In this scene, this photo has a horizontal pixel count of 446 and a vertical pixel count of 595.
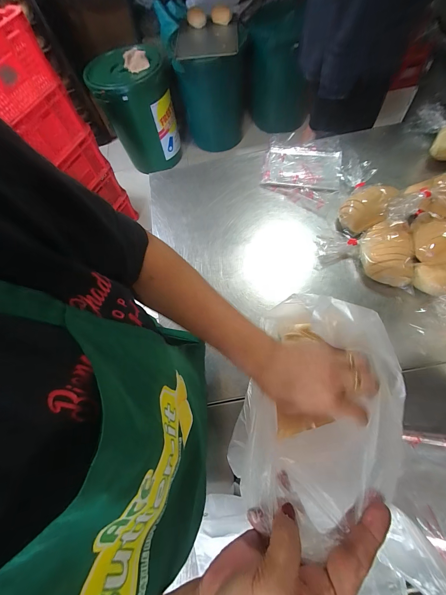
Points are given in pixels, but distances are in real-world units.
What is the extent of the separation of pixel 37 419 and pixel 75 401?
0.019 meters

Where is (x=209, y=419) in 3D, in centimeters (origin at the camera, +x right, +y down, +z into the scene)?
(-2.3, 20.8, 42.1)

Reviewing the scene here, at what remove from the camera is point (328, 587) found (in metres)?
0.166

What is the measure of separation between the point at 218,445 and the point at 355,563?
257 mm

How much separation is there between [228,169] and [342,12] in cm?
48.7

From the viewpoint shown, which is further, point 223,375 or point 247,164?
point 247,164

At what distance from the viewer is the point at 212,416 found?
1.383 ft

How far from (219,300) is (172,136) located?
1.631 m

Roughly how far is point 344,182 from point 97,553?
731 millimetres

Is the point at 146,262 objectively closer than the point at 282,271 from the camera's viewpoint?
Yes

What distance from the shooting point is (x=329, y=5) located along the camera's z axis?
0.721m

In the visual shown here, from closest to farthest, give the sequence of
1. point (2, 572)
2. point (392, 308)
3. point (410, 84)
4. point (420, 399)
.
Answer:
point (2, 572) → point (420, 399) → point (392, 308) → point (410, 84)

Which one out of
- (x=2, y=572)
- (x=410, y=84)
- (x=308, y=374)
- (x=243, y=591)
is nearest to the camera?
(x=2, y=572)

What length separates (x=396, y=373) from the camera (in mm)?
290

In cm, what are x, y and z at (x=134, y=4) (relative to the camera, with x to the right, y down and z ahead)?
(-51.1, -169.2, 142.2)

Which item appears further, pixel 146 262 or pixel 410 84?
pixel 410 84

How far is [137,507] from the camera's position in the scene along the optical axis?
15.1 centimetres

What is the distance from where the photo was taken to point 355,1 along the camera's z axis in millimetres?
610

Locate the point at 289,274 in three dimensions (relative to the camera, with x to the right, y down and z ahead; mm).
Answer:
(141, -48, 526)

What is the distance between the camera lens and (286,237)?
566 mm

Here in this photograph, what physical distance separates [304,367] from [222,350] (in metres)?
0.090

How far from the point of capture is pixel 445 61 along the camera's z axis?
1.082m

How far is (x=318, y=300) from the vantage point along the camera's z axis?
0.960 feet
